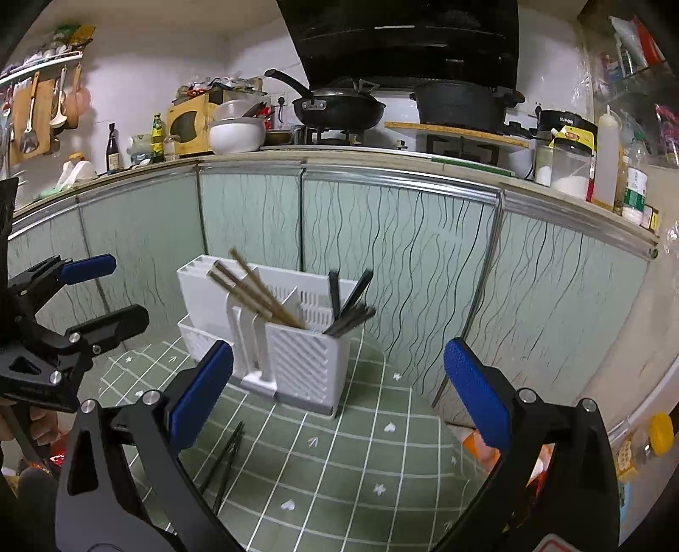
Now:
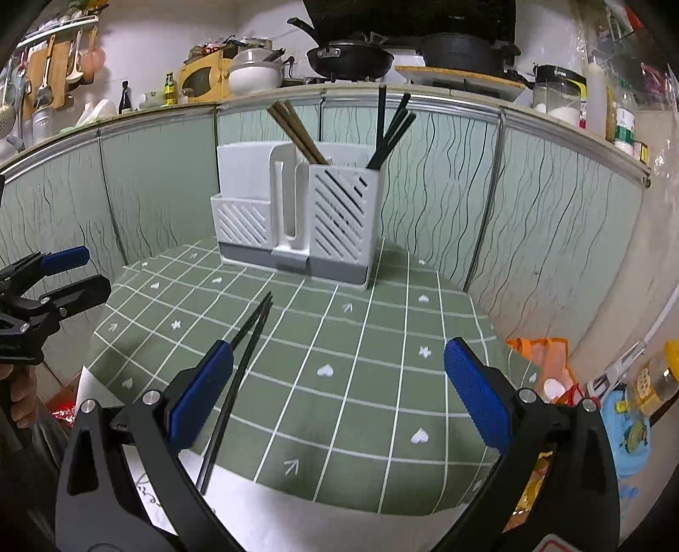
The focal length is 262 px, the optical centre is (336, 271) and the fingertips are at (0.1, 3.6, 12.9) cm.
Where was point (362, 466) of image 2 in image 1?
out of view
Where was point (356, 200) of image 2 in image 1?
[317, 358]
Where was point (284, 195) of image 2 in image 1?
[245, 339]
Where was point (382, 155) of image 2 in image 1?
[342, 329]
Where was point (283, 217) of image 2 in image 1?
[248, 355]
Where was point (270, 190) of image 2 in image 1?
[231, 332]
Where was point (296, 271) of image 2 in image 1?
[266, 397]
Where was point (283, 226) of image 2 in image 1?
[249, 362]
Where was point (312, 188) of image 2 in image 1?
[271, 343]
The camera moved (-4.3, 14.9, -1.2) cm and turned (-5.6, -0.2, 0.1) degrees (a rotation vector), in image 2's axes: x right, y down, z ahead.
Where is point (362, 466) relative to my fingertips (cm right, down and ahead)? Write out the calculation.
In image 1: out of view, so can't triangulate
Depth by eye ≈ 16.2 cm
Right of the camera ≈ 2.0 cm
Down from the camera ≈ 15.3 cm
Offset = (right, down, depth) - fingertips = (2.0, 15.3, 16.2) - (0.1, 3.6, 12.9) = (1.9, 11.7, 3.3) cm
If I closed now, would that point be between the fingertips? no
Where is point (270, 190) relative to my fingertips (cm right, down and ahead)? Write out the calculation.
In image 1: (231, 332)
Lens distortion: too large to triangulate
Depth by eye ≈ 31.4 cm
Right of the camera ≈ -8.5 cm
Down from the camera ≈ -10.4 cm
Offset = (right, down, depth) - fingertips = (-8.5, -10.4, 31.4) - (0.1, 3.6, 12.9) = (-8.6, -14.0, 18.5) cm
If I closed now, would that point be between the fingertips? no
